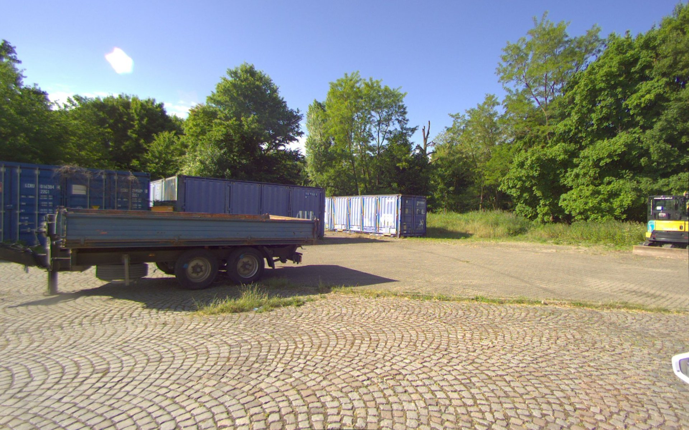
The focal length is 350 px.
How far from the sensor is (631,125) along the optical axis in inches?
975

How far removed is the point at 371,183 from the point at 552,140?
18.8 metres

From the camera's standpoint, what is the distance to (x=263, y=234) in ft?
24.4

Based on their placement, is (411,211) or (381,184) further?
(381,184)

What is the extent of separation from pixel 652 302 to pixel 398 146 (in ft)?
100

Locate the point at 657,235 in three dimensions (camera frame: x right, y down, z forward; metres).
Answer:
(13.58, 0.77, 15.43)

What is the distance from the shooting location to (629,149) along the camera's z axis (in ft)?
76.8

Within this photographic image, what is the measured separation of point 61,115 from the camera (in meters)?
31.6

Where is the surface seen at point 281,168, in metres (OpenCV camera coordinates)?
(-6.50, -4.61, 34.84)

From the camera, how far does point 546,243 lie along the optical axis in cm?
1762

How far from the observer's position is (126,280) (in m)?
6.80

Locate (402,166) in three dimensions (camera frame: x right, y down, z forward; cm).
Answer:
(647, -576, 4107)

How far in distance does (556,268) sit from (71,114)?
1578 inches

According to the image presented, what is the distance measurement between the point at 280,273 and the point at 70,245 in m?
3.98

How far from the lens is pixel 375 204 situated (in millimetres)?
23300

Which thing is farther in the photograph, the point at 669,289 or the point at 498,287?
the point at 669,289

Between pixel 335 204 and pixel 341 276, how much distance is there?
18.8 metres

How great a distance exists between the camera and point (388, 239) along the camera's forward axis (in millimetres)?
17518

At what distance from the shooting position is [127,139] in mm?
50441

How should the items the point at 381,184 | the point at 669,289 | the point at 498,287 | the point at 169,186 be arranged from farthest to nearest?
the point at 381,184 > the point at 169,186 > the point at 669,289 > the point at 498,287

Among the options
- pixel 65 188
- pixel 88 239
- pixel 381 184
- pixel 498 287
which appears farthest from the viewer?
pixel 381 184

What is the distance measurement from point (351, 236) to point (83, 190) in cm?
1149

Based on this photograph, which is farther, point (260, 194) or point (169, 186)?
point (260, 194)
